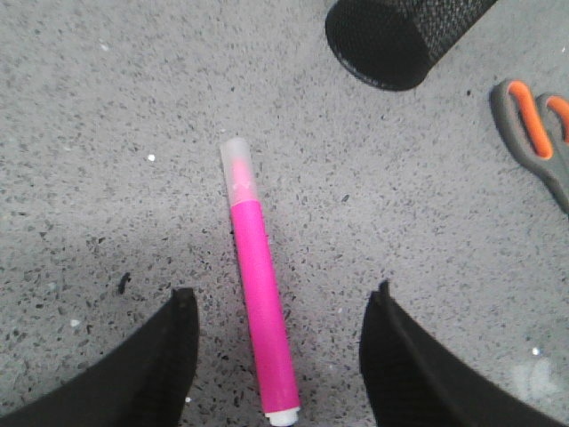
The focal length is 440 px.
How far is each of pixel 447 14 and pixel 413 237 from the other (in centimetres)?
12.5

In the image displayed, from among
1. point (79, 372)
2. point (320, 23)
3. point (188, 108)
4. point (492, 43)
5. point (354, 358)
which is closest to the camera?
point (79, 372)

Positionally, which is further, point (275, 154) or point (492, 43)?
point (492, 43)

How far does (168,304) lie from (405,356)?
0.05m

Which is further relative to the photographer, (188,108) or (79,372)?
(188,108)

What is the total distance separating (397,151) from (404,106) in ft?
0.12

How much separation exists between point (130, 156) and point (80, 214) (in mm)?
37

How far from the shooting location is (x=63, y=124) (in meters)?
0.21

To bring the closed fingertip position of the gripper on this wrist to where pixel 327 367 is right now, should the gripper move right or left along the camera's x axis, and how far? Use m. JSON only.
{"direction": "right", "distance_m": 0.021}

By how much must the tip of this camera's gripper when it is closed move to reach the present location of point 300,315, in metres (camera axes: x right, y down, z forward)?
(0.008, 0.025, 0.098)

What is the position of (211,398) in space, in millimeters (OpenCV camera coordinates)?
(-31, 86, 188)

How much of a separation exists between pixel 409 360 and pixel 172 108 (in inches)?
7.47

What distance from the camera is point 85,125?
0.21 m

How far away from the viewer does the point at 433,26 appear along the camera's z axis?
0.25 metres

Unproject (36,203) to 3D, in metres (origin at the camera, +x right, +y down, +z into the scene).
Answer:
(-0.109, 0.003, 0.193)

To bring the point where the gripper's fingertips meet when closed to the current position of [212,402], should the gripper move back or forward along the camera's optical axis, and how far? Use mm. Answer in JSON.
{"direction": "forward", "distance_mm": 71}

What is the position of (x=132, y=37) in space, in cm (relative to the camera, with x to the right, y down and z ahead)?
(-8.4, -8.7, 24.3)

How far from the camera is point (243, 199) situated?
0.21 m

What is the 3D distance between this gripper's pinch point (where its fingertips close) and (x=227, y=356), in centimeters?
9.2

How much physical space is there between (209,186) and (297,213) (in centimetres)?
4.9

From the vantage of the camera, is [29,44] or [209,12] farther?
[209,12]

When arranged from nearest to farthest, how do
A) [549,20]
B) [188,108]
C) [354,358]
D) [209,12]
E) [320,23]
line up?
[354,358], [188,108], [209,12], [320,23], [549,20]

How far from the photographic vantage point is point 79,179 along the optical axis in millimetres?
203

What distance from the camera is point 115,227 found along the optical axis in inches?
7.88

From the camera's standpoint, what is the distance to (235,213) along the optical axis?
213mm

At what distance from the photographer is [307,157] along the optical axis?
0.25 metres

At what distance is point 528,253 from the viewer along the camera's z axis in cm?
27.8
